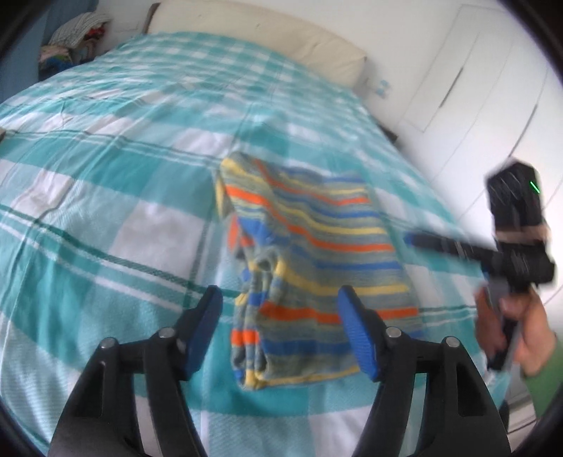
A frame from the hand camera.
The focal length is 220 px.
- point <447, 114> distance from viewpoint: 104.9cm.
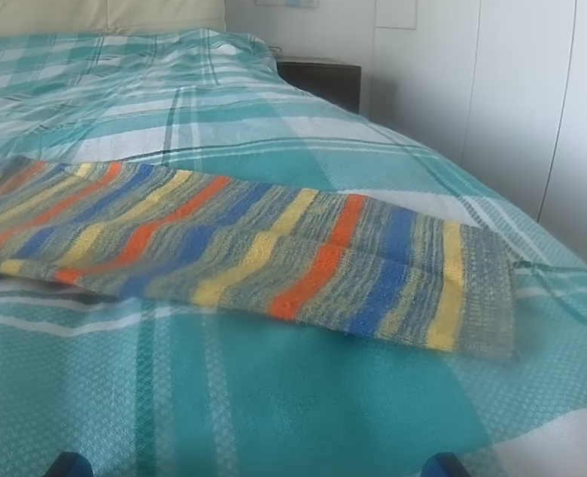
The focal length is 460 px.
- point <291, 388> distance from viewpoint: 12.9cm.
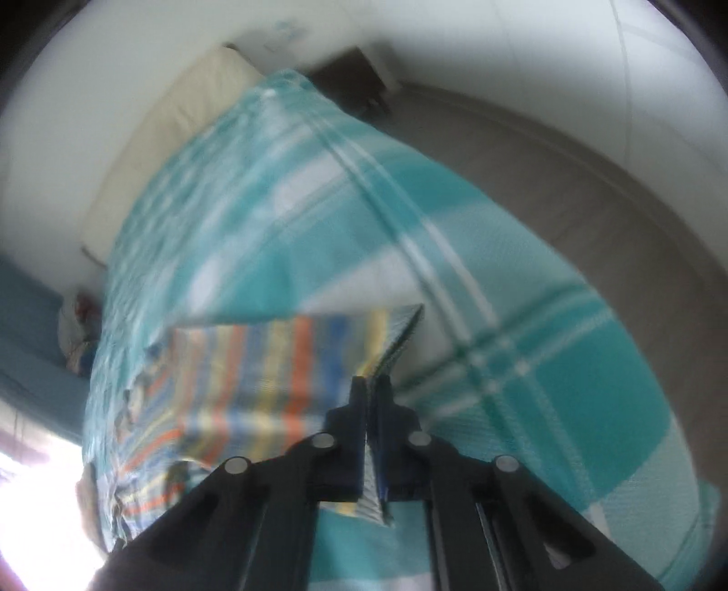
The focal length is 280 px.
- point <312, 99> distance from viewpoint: 57.2cm.
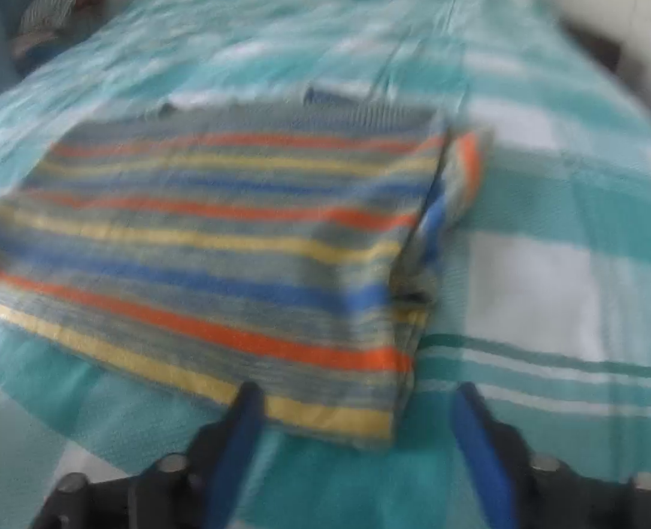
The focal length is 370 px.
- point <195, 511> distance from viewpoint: 6.0cm.
